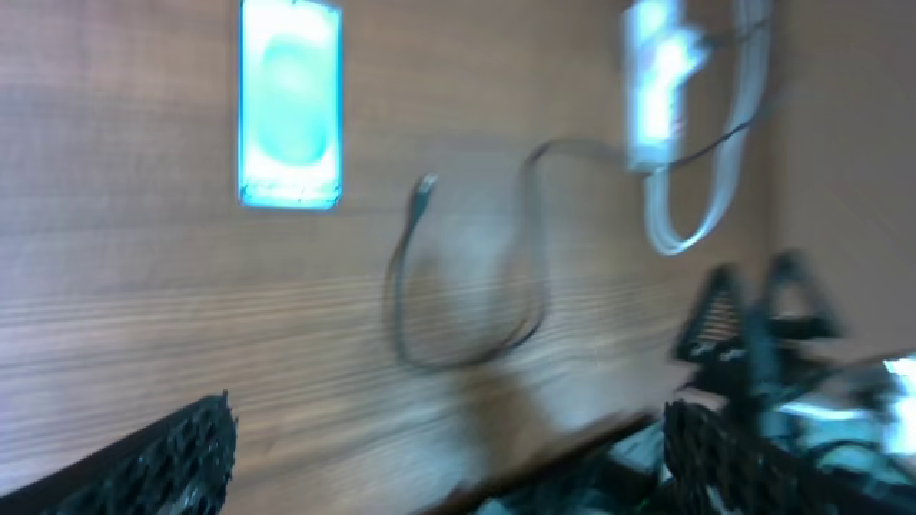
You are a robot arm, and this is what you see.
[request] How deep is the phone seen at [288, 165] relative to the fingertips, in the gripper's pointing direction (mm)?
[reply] Close to 265 mm.
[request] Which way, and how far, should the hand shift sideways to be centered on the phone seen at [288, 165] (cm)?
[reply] 12.6 cm to the left to line up with the phone seen at [288, 165].
